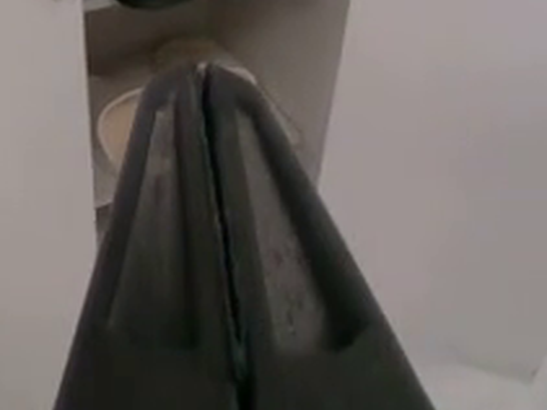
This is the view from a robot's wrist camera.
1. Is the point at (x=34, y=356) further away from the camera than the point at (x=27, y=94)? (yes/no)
yes
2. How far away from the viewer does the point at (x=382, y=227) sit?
Its depth is about 784 mm.
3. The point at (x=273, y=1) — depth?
About 742 mm from the camera.
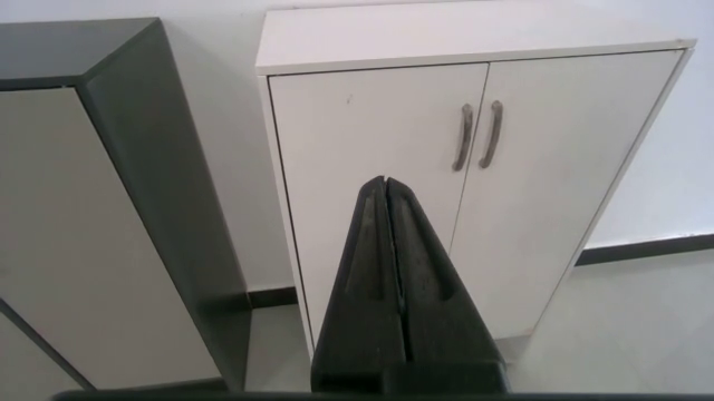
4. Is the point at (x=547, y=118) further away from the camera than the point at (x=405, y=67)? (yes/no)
yes
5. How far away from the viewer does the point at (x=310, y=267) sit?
Its depth is about 553 mm.
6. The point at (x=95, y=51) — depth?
About 406 mm from the camera.
